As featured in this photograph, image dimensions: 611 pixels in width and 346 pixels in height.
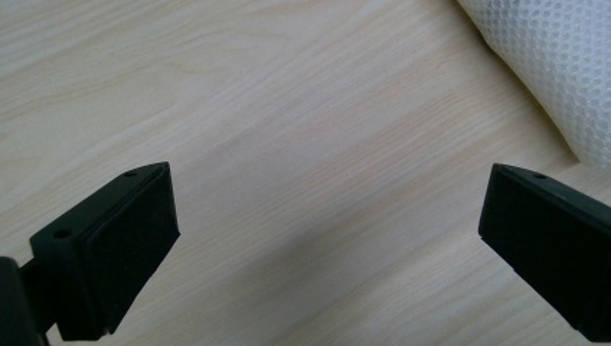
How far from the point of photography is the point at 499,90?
0.167 meters

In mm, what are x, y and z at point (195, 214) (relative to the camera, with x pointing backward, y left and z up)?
(-151, 53, -20)

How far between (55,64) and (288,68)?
0.126 m

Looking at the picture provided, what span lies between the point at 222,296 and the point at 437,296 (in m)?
0.099

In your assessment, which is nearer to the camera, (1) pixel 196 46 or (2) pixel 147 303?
(2) pixel 147 303

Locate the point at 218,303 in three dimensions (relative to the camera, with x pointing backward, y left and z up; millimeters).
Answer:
(-142, 40, -59)

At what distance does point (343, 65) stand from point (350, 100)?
2.1cm

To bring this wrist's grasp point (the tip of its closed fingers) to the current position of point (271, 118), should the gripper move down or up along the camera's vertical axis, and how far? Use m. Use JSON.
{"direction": "up", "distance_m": 0.030}

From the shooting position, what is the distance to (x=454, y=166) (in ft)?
0.517

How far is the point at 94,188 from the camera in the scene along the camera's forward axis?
153 millimetres

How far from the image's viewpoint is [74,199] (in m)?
0.152

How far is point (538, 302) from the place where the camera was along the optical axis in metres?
0.144

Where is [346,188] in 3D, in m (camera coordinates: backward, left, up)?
(-0.155, -0.020, -0.007)

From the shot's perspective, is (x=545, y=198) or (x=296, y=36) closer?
(x=545, y=198)

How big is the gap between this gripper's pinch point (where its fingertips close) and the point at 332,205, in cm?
4.3

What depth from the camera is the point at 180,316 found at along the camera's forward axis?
141 millimetres

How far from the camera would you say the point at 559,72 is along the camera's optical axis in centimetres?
14.4

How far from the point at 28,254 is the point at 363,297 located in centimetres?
15.8

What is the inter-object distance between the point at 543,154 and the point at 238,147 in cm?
15.6

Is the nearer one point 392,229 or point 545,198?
point 545,198

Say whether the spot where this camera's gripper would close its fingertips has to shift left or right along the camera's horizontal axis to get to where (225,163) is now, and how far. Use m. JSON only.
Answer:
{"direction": "left", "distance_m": 0.050}

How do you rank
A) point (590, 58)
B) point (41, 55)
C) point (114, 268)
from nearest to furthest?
point (114, 268), point (590, 58), point (41, 55)

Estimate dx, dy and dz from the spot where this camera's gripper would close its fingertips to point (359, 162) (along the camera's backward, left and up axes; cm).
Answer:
(-4.6, -1.7, 0.8)

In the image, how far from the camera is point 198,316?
141mm

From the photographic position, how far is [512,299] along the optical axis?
144 millimetres

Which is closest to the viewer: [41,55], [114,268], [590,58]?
[114,268]

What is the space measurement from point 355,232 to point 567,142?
11.6cm
